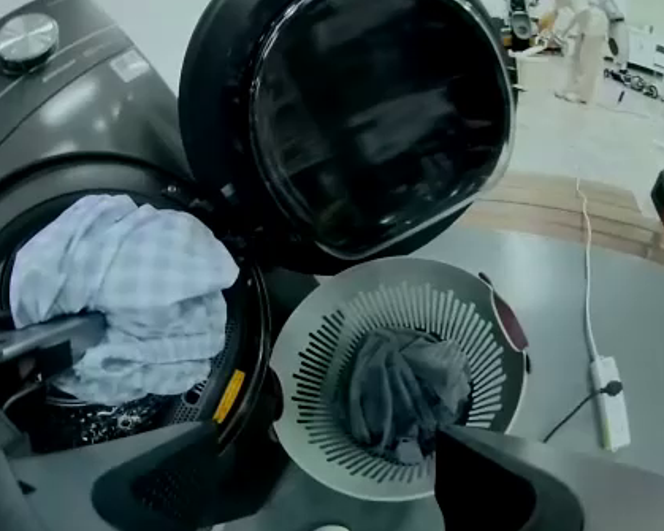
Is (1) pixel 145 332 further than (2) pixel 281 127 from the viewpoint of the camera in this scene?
No

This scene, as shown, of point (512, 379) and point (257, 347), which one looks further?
point (257, 347)

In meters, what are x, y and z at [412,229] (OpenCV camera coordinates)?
(0.114, -0.053, 0.333)

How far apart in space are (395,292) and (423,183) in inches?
8.01

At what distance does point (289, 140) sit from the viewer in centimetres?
23.1

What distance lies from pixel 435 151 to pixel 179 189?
1.052ft

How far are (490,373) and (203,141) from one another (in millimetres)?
496

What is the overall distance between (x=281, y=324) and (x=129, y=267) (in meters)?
0.332

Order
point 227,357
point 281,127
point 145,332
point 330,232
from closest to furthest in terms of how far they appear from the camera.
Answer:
point 145,332, point 281,127, point 330,232, point 227,357

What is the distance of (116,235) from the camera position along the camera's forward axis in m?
0.147

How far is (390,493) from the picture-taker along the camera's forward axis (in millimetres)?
188

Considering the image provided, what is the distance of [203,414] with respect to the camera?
31.4cm

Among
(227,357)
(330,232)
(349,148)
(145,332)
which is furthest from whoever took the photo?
(227,357)

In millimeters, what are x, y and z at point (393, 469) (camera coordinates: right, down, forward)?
(103, 321, 288)

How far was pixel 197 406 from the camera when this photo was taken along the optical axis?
31.6 cm

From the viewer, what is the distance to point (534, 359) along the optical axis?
0.421 m

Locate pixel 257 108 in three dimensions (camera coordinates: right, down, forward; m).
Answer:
(-0.067, -0.148, 0.204)

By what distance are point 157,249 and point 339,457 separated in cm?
37.6

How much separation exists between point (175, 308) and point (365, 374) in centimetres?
33.1

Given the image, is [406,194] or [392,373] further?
[392,373]

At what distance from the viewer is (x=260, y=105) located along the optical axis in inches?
8.01

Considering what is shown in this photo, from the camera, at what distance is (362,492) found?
0.643 ft

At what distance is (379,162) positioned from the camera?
0.906 feet
